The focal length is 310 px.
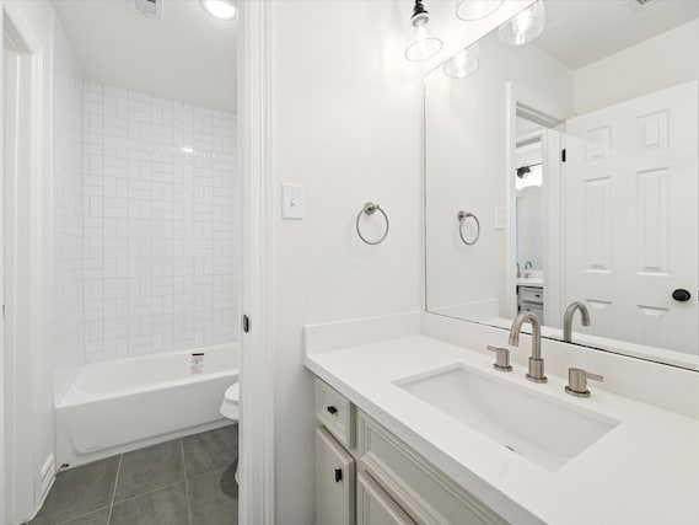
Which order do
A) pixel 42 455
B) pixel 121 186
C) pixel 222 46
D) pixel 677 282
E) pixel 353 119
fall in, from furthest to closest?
1. pixel 121 186
2. pixel 222 46
3. pixel 42 455
4. pixel 353 119
5. pixel 677 282

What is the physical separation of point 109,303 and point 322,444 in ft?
7.54

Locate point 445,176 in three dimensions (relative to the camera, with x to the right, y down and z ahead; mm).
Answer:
(409, -369, 1343)

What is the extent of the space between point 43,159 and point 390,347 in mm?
1865

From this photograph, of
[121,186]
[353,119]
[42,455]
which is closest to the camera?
[353,119]

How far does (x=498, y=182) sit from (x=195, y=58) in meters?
2.10

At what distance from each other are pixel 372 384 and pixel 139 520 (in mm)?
1386

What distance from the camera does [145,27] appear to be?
5.76ft

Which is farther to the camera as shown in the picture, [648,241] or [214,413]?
[214,413]

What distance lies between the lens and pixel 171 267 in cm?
265

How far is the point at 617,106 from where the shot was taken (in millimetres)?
843

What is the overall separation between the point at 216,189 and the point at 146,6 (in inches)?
56.7

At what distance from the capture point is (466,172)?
130 cm

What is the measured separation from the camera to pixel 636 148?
81cm

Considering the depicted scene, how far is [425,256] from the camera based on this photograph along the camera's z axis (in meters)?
1.40

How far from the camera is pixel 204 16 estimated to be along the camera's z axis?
1683 mm

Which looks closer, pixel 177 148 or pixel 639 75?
pixel 639 75

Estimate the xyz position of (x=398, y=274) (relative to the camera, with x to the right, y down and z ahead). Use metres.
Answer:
(0.21, 0.05, 1.32)

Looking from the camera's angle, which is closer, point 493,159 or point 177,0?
point 493,159

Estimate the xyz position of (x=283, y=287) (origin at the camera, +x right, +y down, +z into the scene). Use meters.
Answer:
(-0.23, 0.08, 1.05)

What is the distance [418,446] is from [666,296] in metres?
0.73

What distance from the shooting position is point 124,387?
2373 millimetres

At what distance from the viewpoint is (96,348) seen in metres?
2.35
